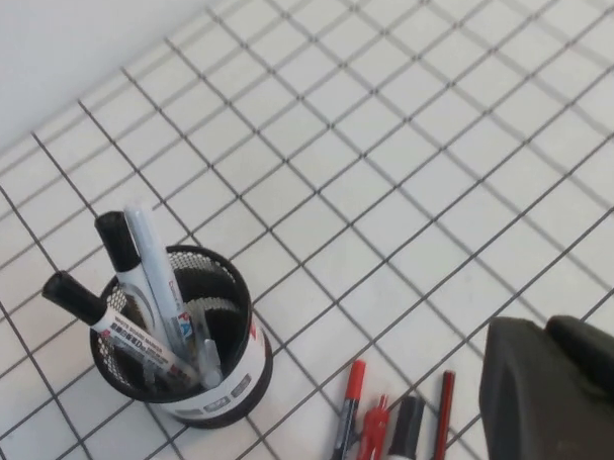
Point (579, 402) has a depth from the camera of 8 cm.
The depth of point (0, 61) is 48 cm.
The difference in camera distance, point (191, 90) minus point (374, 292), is 10 cm.
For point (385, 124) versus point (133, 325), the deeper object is point (385, 124).
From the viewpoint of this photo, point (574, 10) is 52 cm away.
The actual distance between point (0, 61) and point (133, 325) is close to 28 cm.
